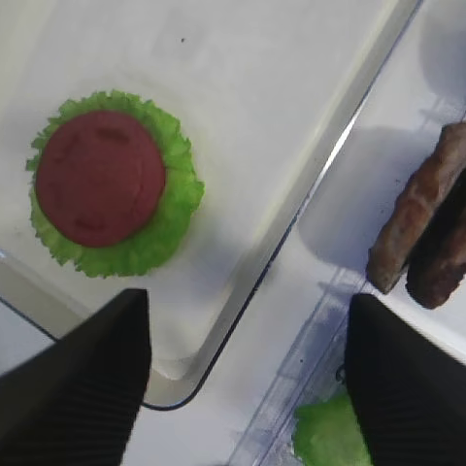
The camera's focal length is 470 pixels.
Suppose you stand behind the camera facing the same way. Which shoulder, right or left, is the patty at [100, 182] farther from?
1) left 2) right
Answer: 2
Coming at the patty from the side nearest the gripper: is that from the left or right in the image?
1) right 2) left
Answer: 1
